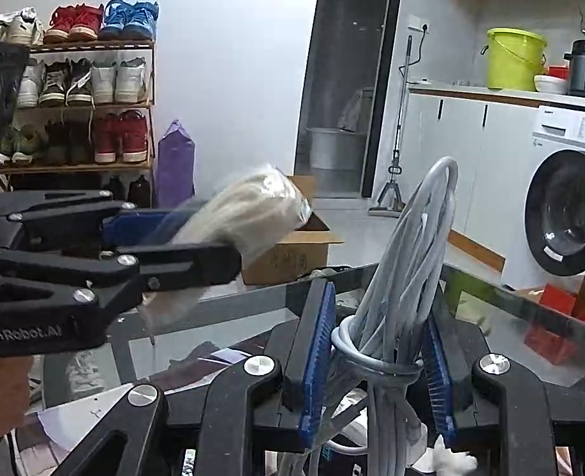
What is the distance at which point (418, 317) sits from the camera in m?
0.094

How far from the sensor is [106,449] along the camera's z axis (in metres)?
0.062

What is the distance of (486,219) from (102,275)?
1.990 meters

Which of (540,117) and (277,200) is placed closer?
(277,200)

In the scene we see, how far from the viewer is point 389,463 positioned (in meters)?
0.108

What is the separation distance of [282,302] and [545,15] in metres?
2.385

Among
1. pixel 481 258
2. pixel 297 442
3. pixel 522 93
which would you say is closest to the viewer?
pixel 297 442

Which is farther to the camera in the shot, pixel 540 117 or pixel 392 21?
pixel 392 21

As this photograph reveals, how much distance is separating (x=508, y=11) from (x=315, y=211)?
75.19 inches

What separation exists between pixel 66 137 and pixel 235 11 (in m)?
0.850

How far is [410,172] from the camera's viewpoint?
247.0cm

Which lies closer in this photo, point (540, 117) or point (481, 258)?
point (540, 117)

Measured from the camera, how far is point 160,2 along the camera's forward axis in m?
1.337

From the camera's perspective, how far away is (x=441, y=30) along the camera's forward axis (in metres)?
2.314

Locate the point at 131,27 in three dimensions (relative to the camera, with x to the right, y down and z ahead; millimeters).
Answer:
(-587, -675, 1114)

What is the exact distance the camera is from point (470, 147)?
1.898 metres

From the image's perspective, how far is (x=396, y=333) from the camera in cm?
9.6

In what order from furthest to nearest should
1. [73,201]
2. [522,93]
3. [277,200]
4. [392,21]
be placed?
[392,21] > [522,93] > [73,201] > [277,200]

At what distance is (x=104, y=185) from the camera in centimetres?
144.5

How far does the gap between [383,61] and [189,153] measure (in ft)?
5.454

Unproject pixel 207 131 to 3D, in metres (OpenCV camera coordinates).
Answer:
(-0.375, -0.435, 1.599)

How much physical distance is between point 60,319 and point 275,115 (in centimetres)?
164.1

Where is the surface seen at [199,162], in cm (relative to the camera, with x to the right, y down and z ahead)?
(-40.8, -31.1, 163.3)
